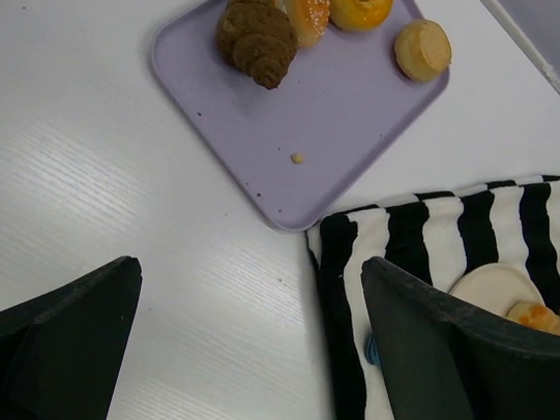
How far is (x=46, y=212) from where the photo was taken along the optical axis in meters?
0.295

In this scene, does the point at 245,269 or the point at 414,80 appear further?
the point at 414,80

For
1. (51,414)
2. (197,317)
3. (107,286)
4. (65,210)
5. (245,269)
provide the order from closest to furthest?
1. (51,414)
2. (107,286)
3. (65,210)
4. (197,317)
5. (245,269)

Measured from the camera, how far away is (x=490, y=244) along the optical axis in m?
0.497

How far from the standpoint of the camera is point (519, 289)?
51.3 cm

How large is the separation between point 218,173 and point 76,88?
131 mm

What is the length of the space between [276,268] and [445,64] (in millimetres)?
288

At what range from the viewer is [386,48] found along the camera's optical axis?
0.448m

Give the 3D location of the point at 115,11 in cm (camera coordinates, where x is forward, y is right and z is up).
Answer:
(32.6, -13.5, 16.2)

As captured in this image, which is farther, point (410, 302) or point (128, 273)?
point (128, 273)

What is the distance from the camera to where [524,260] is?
52.6 centimetres

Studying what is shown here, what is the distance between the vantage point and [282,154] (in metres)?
0.385

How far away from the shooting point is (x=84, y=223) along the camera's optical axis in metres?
0.306

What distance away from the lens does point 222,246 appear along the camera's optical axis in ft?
1.163

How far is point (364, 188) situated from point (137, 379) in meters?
0.280

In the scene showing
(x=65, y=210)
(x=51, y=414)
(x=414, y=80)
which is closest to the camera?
(x=51, y=414)

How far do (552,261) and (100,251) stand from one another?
562 mm

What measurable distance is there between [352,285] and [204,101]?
0.728ft

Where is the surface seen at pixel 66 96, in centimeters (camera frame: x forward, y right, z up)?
(30.6, -16.5, 8.7)

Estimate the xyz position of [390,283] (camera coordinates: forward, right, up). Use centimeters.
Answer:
(11.5, 3.1, -2.1)

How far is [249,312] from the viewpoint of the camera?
0.362 metres

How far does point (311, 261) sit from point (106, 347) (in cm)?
28.9

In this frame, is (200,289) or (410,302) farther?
(200,289)
